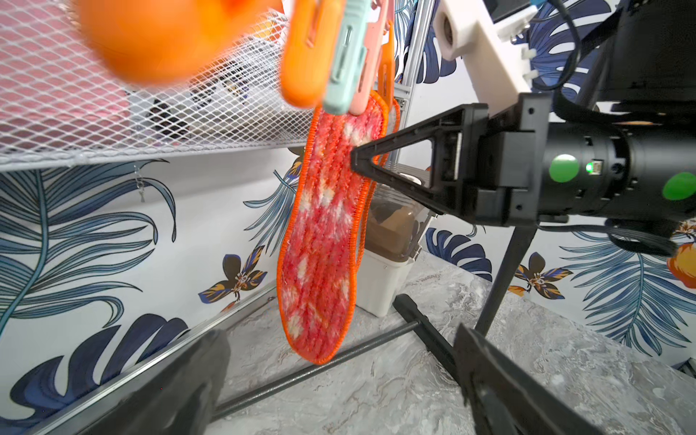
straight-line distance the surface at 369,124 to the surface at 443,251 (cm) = 67.3
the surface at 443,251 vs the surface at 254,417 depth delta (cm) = 46.8
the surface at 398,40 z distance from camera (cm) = 61.9
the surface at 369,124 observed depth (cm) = 19.2
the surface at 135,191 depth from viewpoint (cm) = 26.6
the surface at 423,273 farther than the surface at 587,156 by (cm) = 48.6
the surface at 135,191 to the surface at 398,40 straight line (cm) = 63.6
